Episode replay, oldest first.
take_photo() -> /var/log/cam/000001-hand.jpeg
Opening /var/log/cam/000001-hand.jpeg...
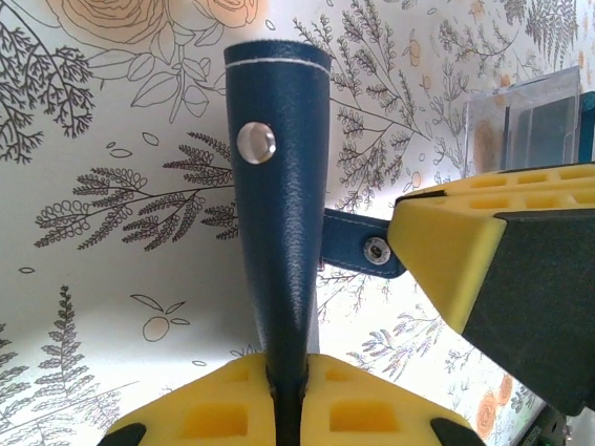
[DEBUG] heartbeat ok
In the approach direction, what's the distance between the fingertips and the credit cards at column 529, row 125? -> Approx. 18.0 cm
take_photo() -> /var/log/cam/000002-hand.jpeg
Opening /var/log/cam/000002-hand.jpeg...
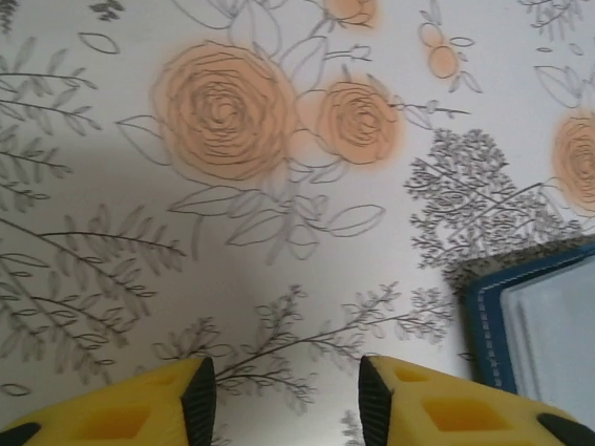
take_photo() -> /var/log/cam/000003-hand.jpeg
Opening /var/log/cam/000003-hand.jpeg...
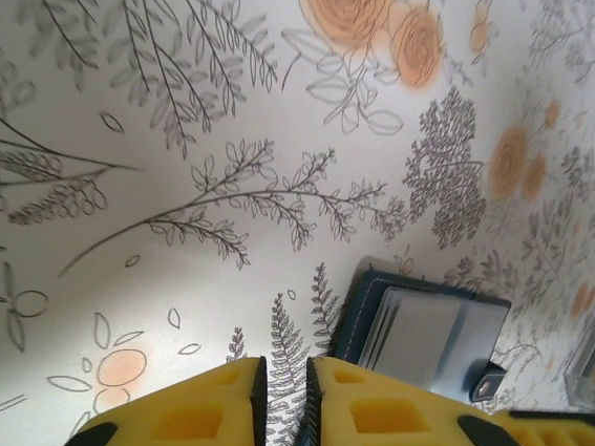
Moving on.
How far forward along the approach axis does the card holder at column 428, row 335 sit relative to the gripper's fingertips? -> Approx. 7.8 cm
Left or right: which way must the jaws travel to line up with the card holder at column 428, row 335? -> Right
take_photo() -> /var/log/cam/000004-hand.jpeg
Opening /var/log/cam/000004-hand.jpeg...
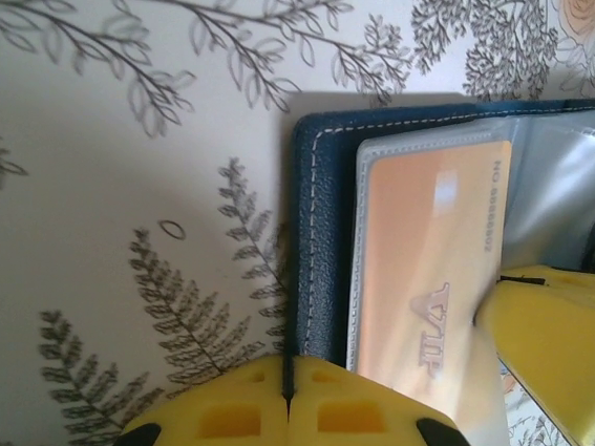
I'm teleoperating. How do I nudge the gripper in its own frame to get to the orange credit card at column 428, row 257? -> Right by 3.4 cm, then up by 2.2 cm, then forward by 1.6 cm
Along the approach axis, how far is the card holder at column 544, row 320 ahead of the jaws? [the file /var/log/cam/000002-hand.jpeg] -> Approx. 3.5 cm
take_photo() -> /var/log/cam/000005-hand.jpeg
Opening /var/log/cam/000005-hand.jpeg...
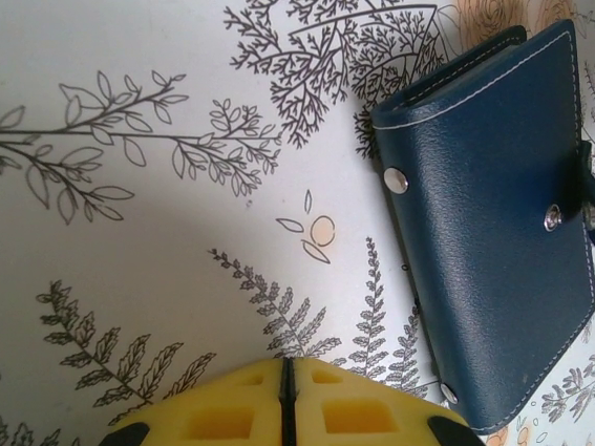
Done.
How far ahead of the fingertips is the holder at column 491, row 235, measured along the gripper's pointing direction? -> Approx. 2.5 cm
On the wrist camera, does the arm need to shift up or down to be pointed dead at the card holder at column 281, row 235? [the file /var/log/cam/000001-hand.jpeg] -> Up
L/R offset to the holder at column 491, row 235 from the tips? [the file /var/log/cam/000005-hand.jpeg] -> Right by 5.3 cm
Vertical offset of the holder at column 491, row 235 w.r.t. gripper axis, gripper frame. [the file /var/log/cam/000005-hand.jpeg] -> Up by 2.3 cm
